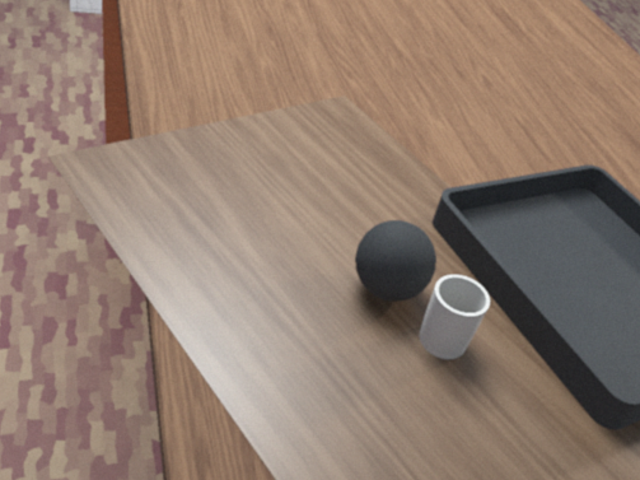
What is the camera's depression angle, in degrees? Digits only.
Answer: 40
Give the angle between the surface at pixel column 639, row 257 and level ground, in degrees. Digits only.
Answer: 0
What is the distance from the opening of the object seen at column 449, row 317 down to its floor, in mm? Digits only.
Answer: 50
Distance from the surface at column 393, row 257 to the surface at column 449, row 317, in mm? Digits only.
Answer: 64
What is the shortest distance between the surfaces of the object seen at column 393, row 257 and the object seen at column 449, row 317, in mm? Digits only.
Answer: 13
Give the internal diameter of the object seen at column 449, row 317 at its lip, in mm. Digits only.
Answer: 38
